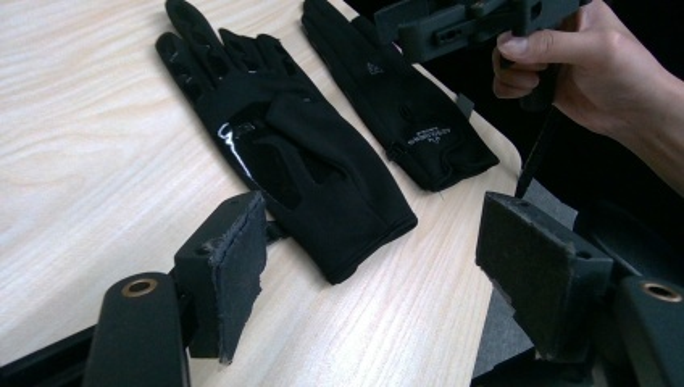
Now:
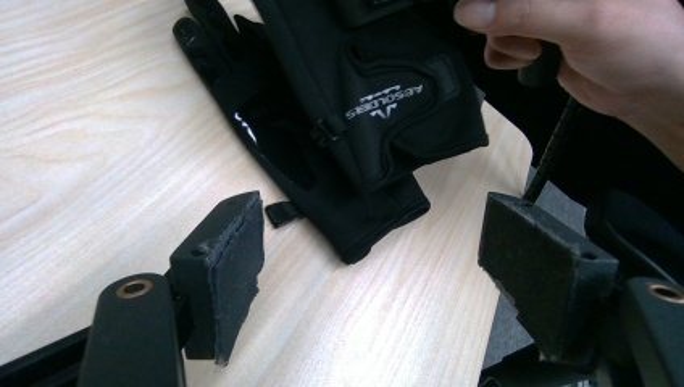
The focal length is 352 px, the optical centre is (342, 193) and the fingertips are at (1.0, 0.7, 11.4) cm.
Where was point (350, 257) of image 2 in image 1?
[336, 276]
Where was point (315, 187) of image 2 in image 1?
[300, 206]
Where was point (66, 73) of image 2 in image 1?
[44, 92]
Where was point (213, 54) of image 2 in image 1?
[197, 69]
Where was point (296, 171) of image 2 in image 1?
[280, 190]
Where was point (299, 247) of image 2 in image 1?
[283, 268]
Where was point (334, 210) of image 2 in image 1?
[320, 228]
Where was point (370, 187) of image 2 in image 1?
[355, 207]
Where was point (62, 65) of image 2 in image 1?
[39, 83]
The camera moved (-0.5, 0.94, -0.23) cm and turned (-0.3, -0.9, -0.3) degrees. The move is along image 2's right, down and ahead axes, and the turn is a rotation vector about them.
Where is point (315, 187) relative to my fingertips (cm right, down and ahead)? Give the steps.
Match in image 1: (300, 206)
Lens distortion: small
Corrected for the turn = (300, 206) rotated by (0.3, 0.9, 0.3) degrees = (306, 204)
Disparity in y = 204 - 187 = 17 px
Pixels from centre = 204 - 193 = 11 px
Depth = (focal length · move down - pixels from centre · move ahead) / disparity = (352 · 0.94 - 11 · (-0.23)) / 17 = (330.88 - (-2.53)) / 17 = 333.41 / 17 = 19.6 cm
Right of the camera = (x - centre x) · depth / focal length = (315 - 342) · 19.6 / 352 = -1.5 cm
Down from the camera = (y - centre y) · depth / focal length = (187 - 193) · 19.6 / 352 = -0.3 cm
From the fingertips = (right, down, depth) - fingertips = (-1.5, -0.3, 19.6) - (1.0, 0.7, 11.4) = (-2.5, -1.0, 8.2) cm
Would the fingertips close on that exact spot? no
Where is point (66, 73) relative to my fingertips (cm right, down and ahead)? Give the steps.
Match in image 1: (44, 92)
Lens distortion: small
Corrected for the turn = (44, 92) rotated by (0.3, 0.9, 0.3) degrees = (53, 90)
Disparity in y = 90 - 73 = 17 px
Pixels from centre = 90 - 193 = -103 px
Depth = (focal length · move down - pixels from centre · move ahead) / disparity = (352 · 0.94 - (-103) · (-0.23)) / 17 = (330.88 - 23.69) / 17 = 307.19 / 17 = 18.1 cm
Right of the camera ≈ -14.4 cm
Down from the camera ≈ -6.3 cm
From the fingertips = (right, down, depth) - fingertips = (-14.4, -6.3, 18.1) - (1.0, 0.7, 11.4) = (-15.4, -7.0, 6.7) cm
Would the fingertips close on that exact spot? no
